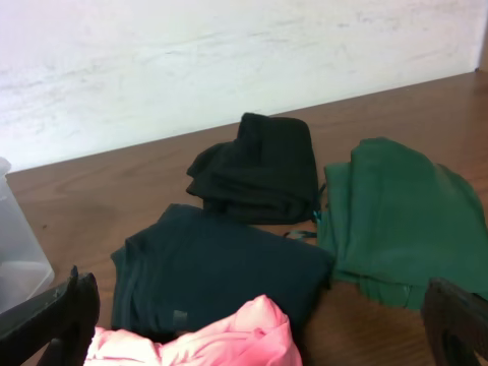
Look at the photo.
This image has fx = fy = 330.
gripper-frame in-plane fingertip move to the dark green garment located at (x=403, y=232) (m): 0.114 to the right, 0.074 down
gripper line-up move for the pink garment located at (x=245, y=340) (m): 0.009 to the left, 0.105 down
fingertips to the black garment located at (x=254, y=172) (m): 0.266
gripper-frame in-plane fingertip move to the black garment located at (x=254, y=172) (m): 0.007 to the left, 0.068 down
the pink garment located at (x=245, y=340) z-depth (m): 0.206
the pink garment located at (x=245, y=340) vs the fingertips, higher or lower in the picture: lower
